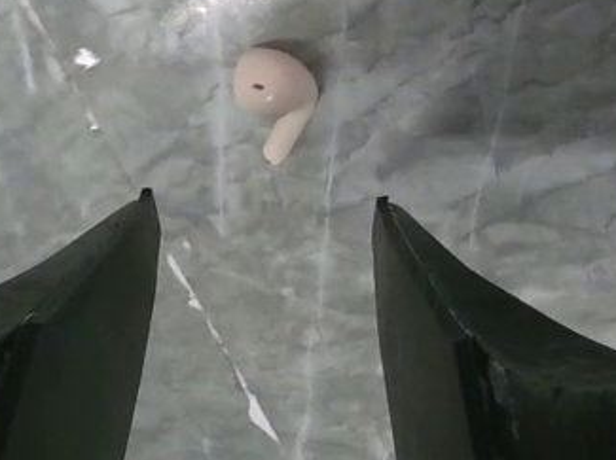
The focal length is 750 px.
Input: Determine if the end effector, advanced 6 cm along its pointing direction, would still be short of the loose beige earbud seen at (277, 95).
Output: No
